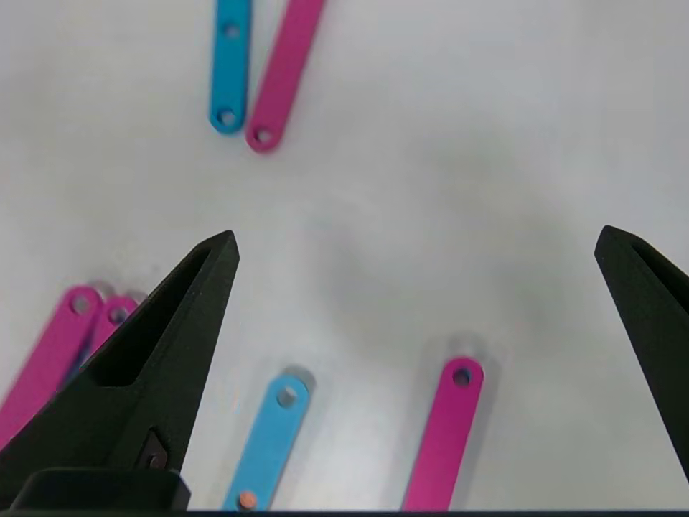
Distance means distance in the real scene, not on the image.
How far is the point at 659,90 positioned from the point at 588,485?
20.7cm

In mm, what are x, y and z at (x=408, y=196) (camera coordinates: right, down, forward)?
(33, -32, 242)

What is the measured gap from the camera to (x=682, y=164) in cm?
23.1

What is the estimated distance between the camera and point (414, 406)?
8.84 inches

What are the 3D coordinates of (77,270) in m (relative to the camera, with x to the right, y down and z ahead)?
(-0.138, 0.006, 0.252)

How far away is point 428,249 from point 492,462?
0.11 metres

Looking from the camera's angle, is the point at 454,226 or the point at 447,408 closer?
the point at 447,408

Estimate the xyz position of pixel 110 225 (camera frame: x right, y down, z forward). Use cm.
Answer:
(-12.2, -1.7, 25.4)

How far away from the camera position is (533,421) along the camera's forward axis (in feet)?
0.71

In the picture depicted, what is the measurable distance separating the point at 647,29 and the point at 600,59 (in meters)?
0.03

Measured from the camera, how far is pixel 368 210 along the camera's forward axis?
9.56 inches

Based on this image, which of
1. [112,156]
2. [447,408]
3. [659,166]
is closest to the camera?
[447,408]

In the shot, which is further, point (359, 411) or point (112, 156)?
point (112, 156)

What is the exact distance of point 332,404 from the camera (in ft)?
0.75

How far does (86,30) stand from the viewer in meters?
0.27

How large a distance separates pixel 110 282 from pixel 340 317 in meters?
0.12

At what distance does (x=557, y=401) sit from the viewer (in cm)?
21.8

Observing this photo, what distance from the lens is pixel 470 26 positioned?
0.25 m

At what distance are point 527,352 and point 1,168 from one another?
29.3 centimetres

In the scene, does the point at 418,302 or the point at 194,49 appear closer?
the point at 418,302

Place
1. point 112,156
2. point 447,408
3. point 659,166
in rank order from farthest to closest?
1. point 112,156
2. point 659,166
3. point 447,408

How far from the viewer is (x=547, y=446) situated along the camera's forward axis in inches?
8.48
